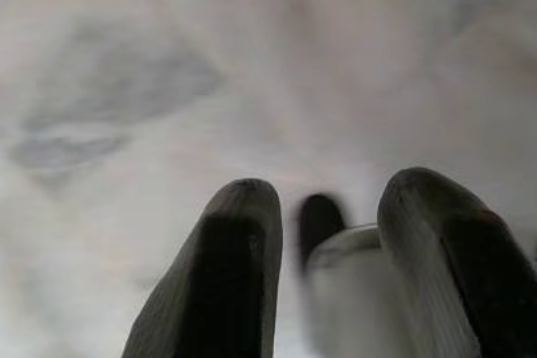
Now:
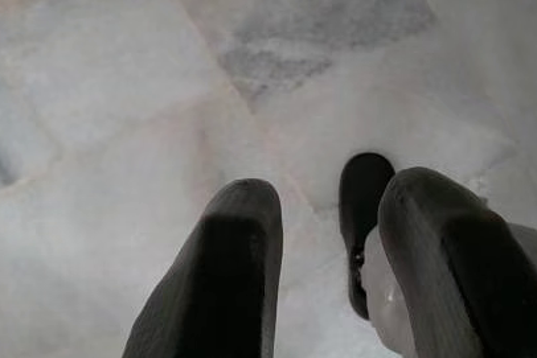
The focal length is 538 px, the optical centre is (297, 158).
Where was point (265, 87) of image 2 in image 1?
[63, 174]
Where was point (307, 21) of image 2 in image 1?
[95, 100]
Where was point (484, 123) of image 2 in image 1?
[289, 169]
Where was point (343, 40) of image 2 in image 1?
[135, 113]
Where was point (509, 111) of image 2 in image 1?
[310, 153]
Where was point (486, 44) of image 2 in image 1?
[274, 93]
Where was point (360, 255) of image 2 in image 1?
hidden
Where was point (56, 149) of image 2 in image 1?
out of view
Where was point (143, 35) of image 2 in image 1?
out of view
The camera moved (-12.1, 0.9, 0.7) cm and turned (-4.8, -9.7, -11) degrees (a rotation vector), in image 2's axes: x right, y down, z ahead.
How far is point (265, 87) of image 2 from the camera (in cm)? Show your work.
Same point in image 1: (63, 174)
Lens distortion: small
Corrected for the turn = (63, 174) rotated by (4.8, 9.7, 11) degrees = (169, 95)
Disparity in x = 169 - 265 = -96 px
Pixels from centre = 169 - 297 = -128 px
Depth = (focal length * move right - pixels from centre * move ahead) / disparity = (538 * (-12.1) - (-128) * 0.7) / (-96) = (-6509.8 - (-89.6)) / (-96) = -6420.2 / (-96) = 66.9 cm
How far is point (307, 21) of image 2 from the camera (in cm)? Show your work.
Same point in image 1: (95, 100)
Lens distortion: small
Corrected for the turn = (95, 100) rotated by (4.8, 9.7, 11) degrees = (209, 30)
Disparity in x = 209 - 307 = -98 px
Pixels from centre = 209 - 297 = -88 px
Depth = (focal length * move right - pixels from centre * move ahead) / disparity = (538 * (-12.1) - (-88) * 0.7) / (-98) = (-6509.8 - (-61.6)) / (-98) = -6448.2 / (-98) = 65.8 cm
